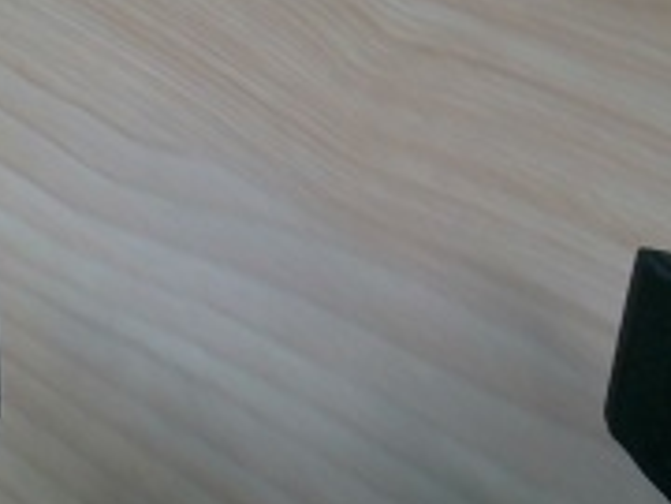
For this image, determine the depth of the point at <546, 315>.
Roughly 13.9 cm.
Let me know the depth of the point at <378, 225>.
Roughly 14.6 cm.
the point at <165, 449> further than 20 cm from cam
True or false?
False.
So how far away from us is the point at <225, 457> in this picture?
Roughly 12.2 cm.
Let me know the depth of the point at <9, 397>.
Roughly 12.4 cm.
